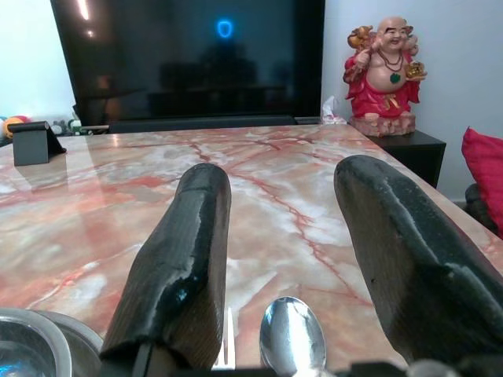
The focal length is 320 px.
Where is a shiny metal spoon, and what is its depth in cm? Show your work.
Pixel: (291, 334)
Edges: (259, 343), (320, 328)
Size in the image = √((320 − 259)² + (343 − 328)²) = 63 px
Real size ≈ 4.1 cm
Distance from the camera = focal length × real size / size in the image = 320 × 4.1 / 63 = 20.8 cm
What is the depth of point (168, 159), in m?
0.61
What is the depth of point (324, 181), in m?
0.47
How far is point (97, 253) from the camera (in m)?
0.32
